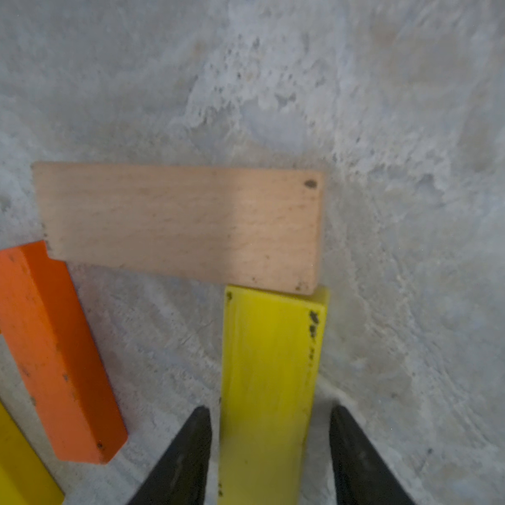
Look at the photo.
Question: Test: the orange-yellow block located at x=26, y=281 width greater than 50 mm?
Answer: No.

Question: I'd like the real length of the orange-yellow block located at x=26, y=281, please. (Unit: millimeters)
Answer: 87 mm.

